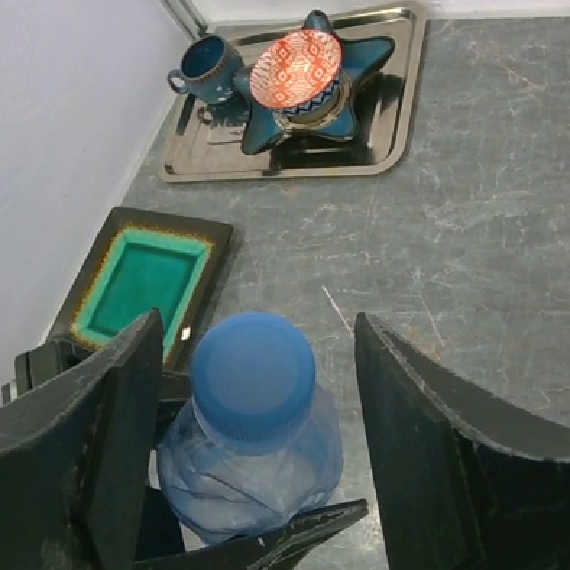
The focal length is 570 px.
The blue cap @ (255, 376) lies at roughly 14.2 cm from the camera.
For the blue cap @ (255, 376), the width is 3.1 cm.
